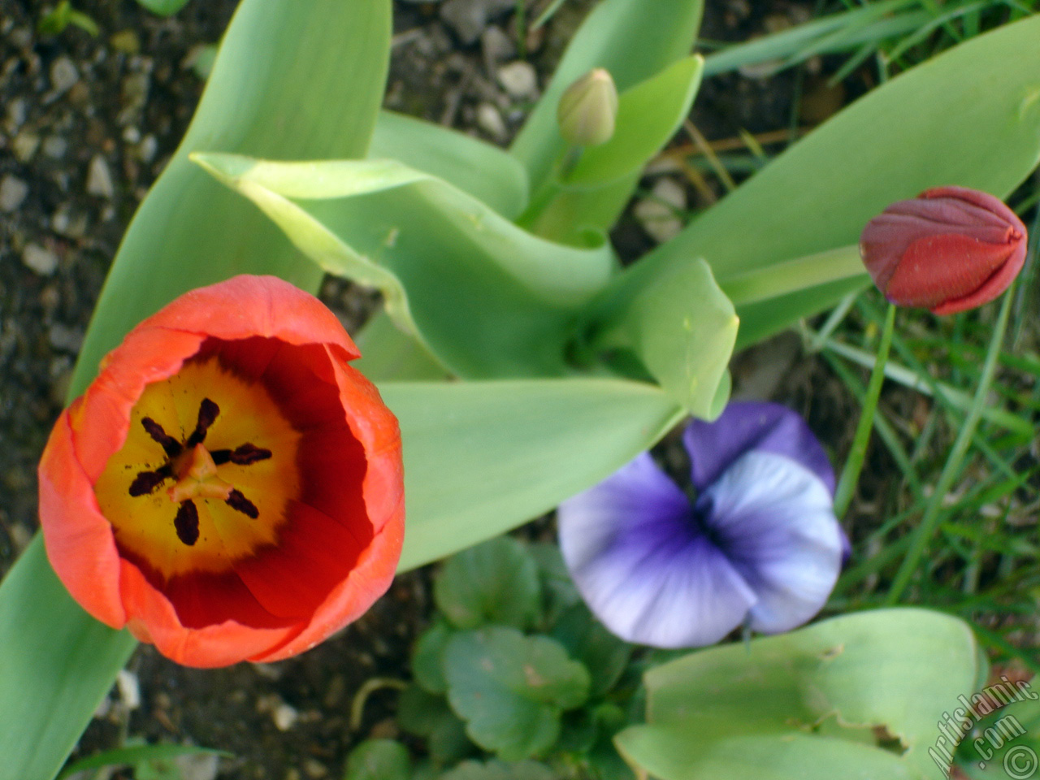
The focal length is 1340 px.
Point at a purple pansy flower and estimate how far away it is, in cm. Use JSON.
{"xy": [712, 538], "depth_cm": 26.4}
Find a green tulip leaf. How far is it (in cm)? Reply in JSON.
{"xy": [430, 257], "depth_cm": 23.5}
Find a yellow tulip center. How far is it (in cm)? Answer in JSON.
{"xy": [200, 474], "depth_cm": 21.3}
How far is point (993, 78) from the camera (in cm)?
21.8
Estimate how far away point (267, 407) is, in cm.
23.0
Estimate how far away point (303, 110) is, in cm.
21.8
